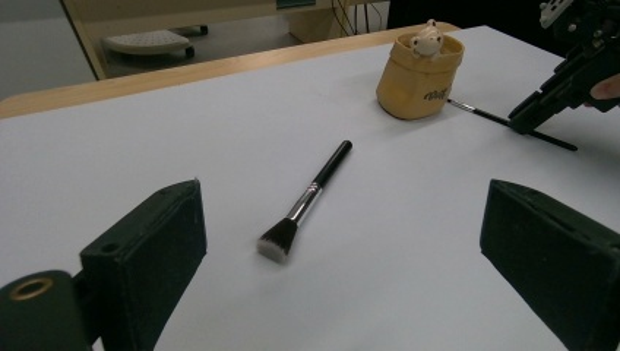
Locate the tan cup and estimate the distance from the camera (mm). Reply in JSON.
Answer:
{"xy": [420, 78], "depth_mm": 334}

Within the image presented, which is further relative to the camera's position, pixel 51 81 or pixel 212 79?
pixel 51 81

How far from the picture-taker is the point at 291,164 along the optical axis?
0.31 m

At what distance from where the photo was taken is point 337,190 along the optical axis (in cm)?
28.4

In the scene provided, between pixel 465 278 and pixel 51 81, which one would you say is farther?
pixel 51 81

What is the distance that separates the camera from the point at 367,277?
0.22 metres

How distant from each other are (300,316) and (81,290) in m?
0.16

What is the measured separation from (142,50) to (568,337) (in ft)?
6.48

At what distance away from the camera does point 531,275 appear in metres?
0.08

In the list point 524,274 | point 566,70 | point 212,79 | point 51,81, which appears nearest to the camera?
point 524,274

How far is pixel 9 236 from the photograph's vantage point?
232mm

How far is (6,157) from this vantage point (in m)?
0.29

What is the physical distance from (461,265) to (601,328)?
18.6 cm

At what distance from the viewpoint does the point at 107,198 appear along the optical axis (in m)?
0.26

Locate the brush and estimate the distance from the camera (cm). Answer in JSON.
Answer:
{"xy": [306, 201], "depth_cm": 26.0}

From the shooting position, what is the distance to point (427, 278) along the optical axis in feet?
0.74

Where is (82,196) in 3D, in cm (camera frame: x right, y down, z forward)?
(-19.0, 1.8, 26.3)

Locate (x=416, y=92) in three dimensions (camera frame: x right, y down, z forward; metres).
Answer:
(0.115, -0.090, 0.344)

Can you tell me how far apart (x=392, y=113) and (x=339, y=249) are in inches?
7.72
